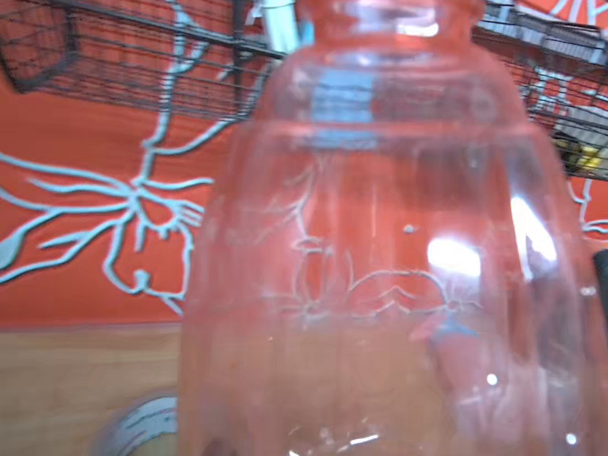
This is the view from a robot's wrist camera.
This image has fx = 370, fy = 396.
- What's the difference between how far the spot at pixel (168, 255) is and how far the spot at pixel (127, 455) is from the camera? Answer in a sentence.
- The camera's distance to the spot at pixel (168, 255) is greater than its distance to the spot at pixel (127, 455) by 13 centimetres.
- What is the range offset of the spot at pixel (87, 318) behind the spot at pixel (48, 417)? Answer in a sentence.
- Along the optical axis, the spot at pixel (87, 318) lies beyond the spot at pixel (48, 417) by 11 centimetres.
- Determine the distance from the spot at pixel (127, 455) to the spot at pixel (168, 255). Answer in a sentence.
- The spot at pixel (168, 255) lies at a distance from the spot at pixel (127, 455) of about 20 centimetres.
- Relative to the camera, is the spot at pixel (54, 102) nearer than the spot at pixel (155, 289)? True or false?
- true
